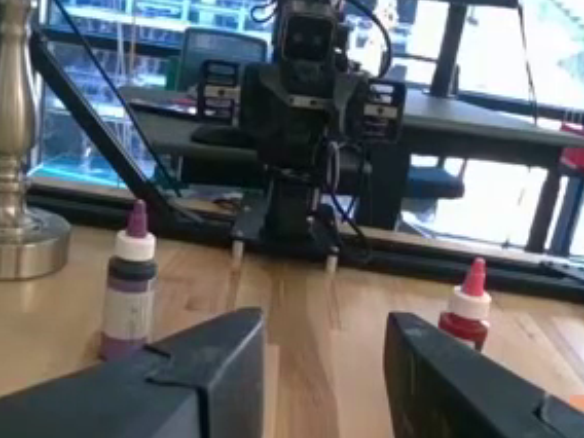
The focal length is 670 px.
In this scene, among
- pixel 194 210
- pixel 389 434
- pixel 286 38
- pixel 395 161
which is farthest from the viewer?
pixel 395 161

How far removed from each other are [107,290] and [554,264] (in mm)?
588

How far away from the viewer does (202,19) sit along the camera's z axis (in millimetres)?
3396

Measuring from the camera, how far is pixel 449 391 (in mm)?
78

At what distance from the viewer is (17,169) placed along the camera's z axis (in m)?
0.596

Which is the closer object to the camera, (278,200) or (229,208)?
(278,200)

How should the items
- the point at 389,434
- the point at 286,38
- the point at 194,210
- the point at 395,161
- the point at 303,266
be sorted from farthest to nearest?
the point at 395,161 → the point at 194,210 → the point at 303,266 → the point at 286,38 → the point at 389,434

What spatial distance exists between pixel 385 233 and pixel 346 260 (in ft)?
0.460

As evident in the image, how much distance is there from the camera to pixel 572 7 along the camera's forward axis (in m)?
3.449

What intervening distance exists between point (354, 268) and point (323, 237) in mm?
49

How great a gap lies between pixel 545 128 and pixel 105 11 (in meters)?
2.790

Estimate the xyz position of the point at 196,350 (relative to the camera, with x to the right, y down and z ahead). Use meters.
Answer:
(-0.012, 0.017, 0.085)

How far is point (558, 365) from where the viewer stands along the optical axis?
1.953 ft

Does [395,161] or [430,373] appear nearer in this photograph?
[430,373]

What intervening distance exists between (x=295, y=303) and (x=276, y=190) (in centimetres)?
16.0

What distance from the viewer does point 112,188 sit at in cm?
81.7

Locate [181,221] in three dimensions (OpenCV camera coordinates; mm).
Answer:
(-124, 2, 746)

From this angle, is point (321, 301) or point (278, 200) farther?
point (278, 200)

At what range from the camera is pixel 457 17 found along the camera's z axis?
150.5 cm

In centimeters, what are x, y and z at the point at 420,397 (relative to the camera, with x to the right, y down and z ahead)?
(1.7, 2.3, 8.8)

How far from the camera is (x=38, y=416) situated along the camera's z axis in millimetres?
59

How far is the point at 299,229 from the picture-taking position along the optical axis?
29.48 inches
